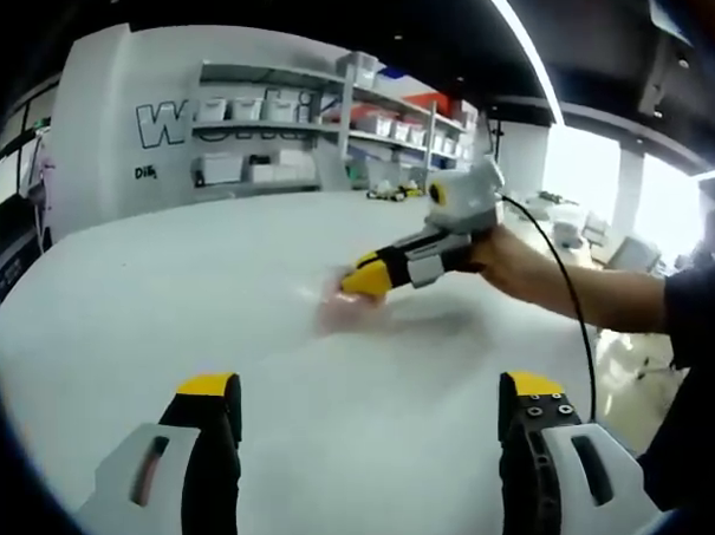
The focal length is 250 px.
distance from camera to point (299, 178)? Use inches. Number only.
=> 90.2
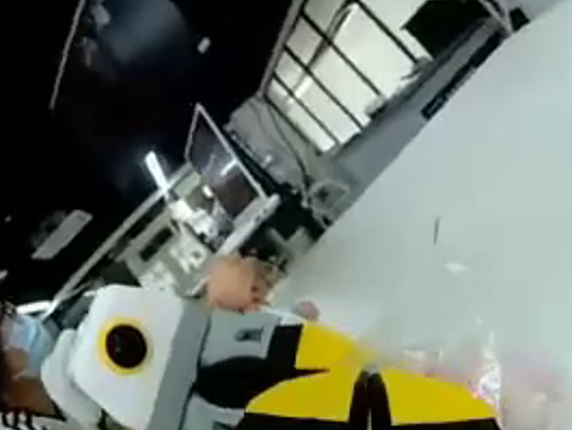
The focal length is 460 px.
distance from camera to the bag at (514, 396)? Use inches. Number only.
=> 7.0
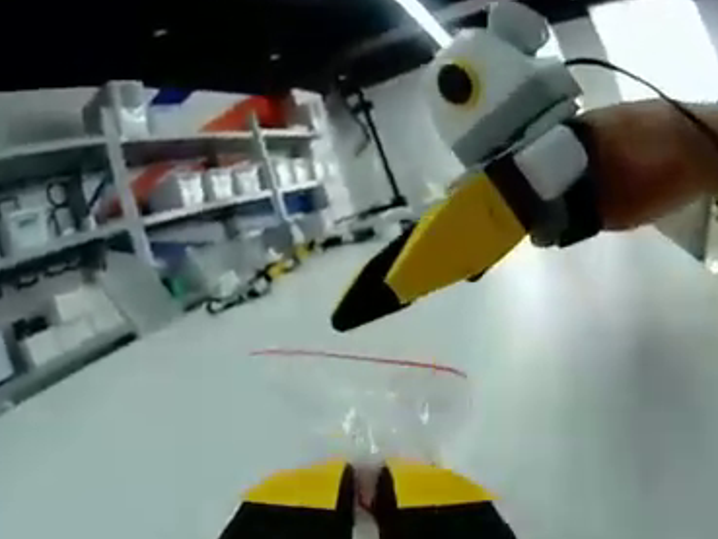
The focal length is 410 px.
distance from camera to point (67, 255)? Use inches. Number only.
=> 79.0
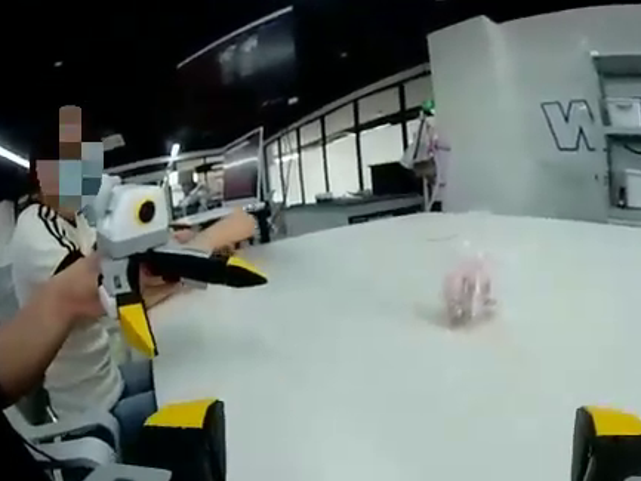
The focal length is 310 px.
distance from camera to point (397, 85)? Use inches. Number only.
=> 147.2
